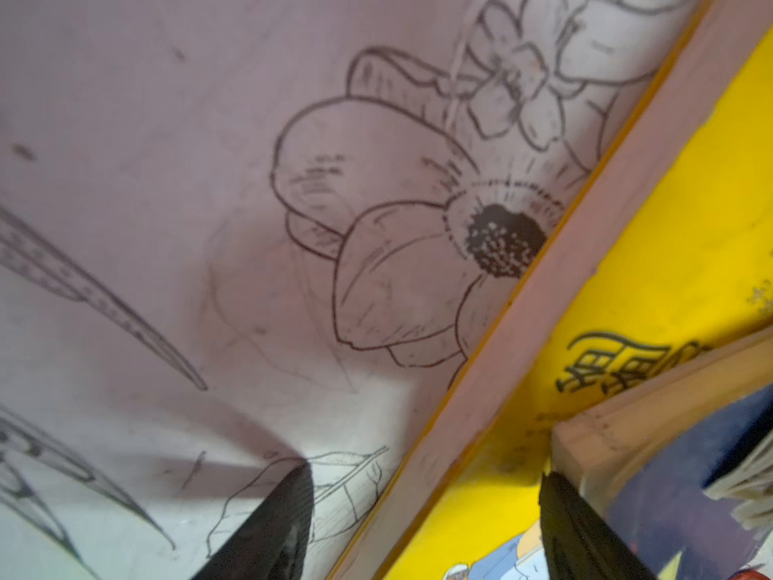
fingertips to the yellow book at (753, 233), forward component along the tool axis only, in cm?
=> 2.0 cm or so.
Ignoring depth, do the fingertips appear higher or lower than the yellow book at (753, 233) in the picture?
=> The fingertips are lower in the picture.
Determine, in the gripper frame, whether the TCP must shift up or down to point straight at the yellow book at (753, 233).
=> You'd move up.
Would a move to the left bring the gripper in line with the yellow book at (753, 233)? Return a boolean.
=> false
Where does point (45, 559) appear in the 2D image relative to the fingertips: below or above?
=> In the 2D image, point (45, 559) is below the fingertips.
